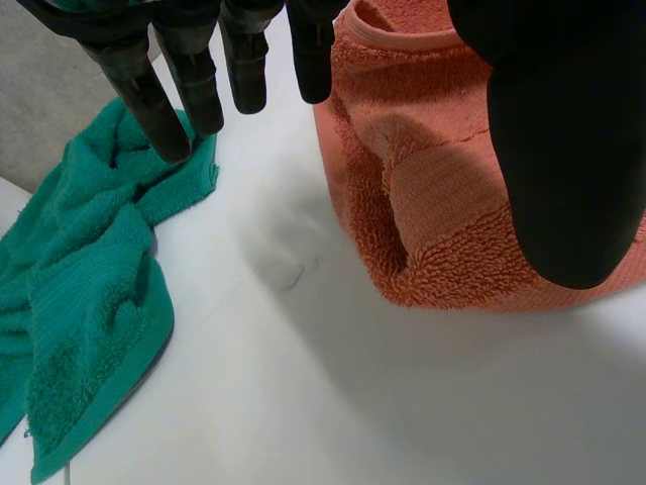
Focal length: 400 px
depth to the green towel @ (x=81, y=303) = 0.248 m
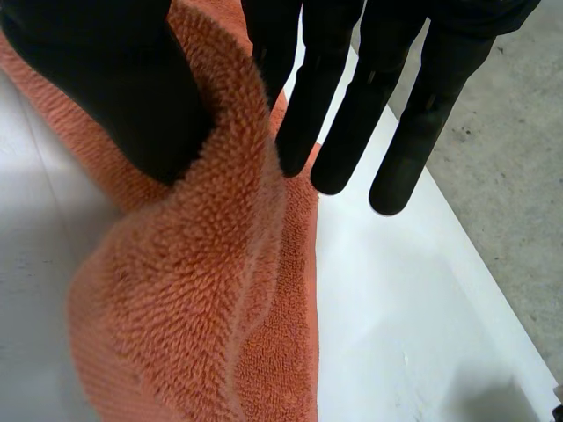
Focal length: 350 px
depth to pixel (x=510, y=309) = 0.502 m
